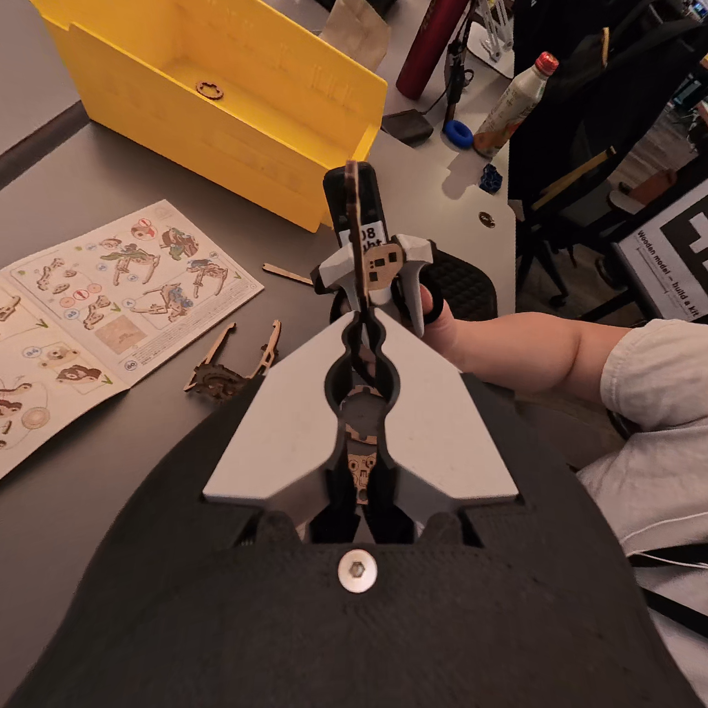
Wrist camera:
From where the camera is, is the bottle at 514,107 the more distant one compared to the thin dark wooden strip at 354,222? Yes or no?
yes
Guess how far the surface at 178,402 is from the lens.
Roughly 28.9 centimeters.
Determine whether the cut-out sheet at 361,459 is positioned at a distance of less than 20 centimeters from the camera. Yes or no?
no
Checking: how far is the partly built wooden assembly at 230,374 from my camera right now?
Approximately 26.0 centimeters.
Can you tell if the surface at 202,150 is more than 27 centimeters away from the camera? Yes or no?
yes
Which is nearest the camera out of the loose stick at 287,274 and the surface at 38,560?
The surface at 38,560, it seems.
